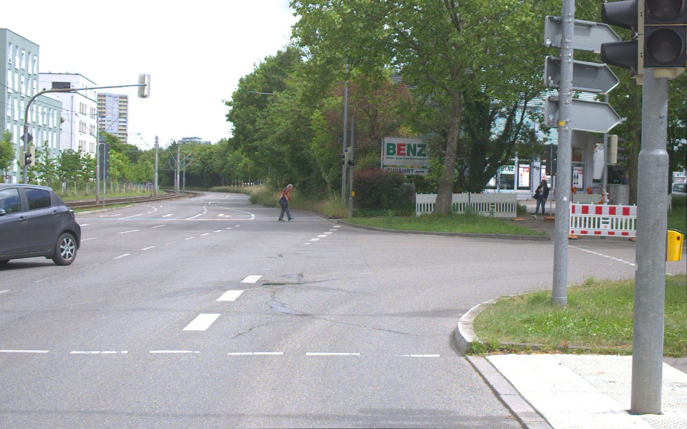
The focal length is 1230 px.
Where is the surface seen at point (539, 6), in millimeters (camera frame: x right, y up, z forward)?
(6302, 6457, 39041)

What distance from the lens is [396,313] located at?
48.4 feet

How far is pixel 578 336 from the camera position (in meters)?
11.6

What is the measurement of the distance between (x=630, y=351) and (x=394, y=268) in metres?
11.8

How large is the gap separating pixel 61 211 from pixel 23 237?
1.01m

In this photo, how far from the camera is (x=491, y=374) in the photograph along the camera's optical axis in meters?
9.99

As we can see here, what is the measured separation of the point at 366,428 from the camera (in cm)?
791

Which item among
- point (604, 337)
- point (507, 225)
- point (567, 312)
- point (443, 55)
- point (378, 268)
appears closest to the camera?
point (604, 337)

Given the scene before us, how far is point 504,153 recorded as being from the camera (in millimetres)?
53255

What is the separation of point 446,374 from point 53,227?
42.7 ft

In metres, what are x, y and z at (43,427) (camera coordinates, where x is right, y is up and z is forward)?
(-1.89, -1.37, 7.81)

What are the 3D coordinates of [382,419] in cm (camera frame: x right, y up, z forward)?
(28, -139, 820)

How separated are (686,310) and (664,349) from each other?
3.52m

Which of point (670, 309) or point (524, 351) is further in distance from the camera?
point (670, 309)

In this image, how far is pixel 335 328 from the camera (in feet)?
43.3

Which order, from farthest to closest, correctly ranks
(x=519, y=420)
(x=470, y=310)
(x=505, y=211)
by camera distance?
(x=505, y=211) → (x=470, y=310) → (x=519, y=420)

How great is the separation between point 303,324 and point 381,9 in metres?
30.6

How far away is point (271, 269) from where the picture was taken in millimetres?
21949

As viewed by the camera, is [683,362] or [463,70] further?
[463,70]

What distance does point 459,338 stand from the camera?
493 inches

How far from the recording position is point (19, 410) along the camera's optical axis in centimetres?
834

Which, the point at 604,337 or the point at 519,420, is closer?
the point at 519,420

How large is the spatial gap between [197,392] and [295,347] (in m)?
2.54
